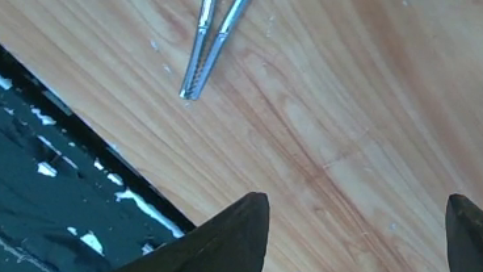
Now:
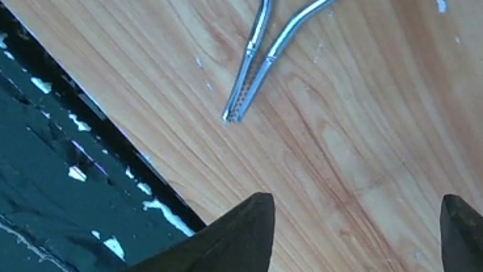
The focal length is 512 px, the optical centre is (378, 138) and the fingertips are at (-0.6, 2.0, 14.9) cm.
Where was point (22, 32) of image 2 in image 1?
out of view
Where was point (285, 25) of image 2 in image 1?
[234, 0]
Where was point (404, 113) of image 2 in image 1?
[362, 81]
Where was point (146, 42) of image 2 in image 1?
[100, 29]
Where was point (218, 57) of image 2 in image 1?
[172, 38]
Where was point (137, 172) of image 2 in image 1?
[106, 163]
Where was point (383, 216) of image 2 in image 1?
[354, 187]
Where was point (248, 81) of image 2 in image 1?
[203, 59]
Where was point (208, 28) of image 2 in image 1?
[159, 10]
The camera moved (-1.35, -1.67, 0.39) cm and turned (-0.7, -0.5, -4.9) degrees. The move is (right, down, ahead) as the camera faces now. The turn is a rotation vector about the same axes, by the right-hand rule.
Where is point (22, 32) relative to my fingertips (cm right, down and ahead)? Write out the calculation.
Match in image 1: out of view, so can't triangulate
Depth ≈ 18.5 cm
Right of the camera ≈ -13.0 cm
Down from the camera ≈ -3.9 cm
From the fingertips = (right, down, depth) − fingertips = (-13.0, -3.9, 18.5) − (-0.6, 2.0, 14.9) = (-12.4, -5.9, 3.6) cm
Would the fingertips close on that exact spot? no
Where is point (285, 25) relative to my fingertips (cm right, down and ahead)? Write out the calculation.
Match in image 1: (234, 0)
Lens distortion: small
Without the rotation = (234, 0) rotated by (0.7, 0.5, 4.9) degrees = (251, -18)
Parallax in y = -18 − 25 = -43 px
Pixels from centre = -18 − 138 = -156 px
Depth = (focal length × move down − pixels from centre × move ahead) ÷ parallax = (512 × (-1.67) − (-156) × 0.39) ÷ (-43) = (-855.04 − (-60.84)) ÷ (-43) = -794.2 ÷ (-43) = 18.5 cm
Right of the camera = (x − centre x) × depth ÷ focal length = (285 − 378) × 18.5 ÷ 512 = -3.4 cm
Down from the camera = (y − centre y) × depth ÷ focal length = (25 − 138) × 18.5 ÷ 512 = -4.1 cm
From the fingertips = (right, down, depth) − fingertips = (-3.4, -4.1, 18.5) − (-0.6, 2.0, 14.9) = (-2.8, -6.1, 3.6) cm
Would the fingertips close on that exact spot? no
